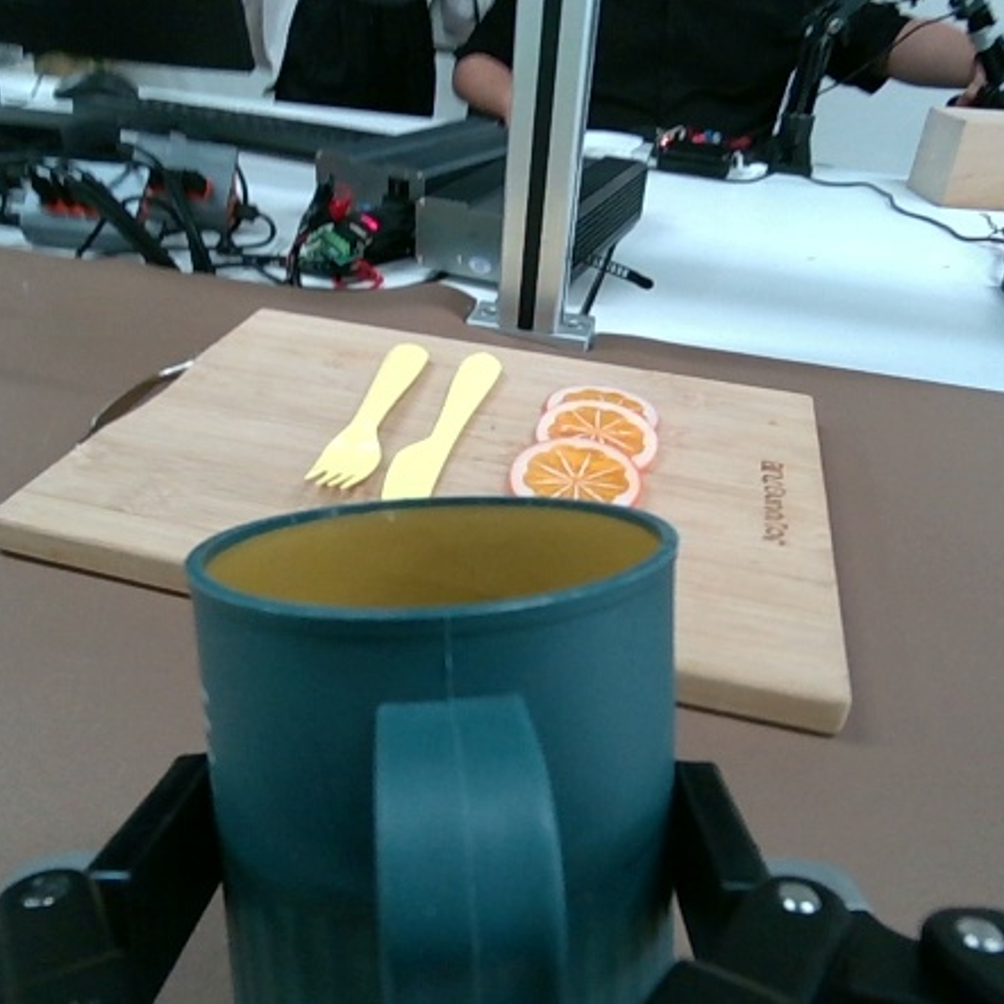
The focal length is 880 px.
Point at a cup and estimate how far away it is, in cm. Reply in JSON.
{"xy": [441, 707], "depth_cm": 10.8}
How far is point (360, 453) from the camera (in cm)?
38.8
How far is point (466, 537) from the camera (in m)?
0.174
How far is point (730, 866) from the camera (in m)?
0.119
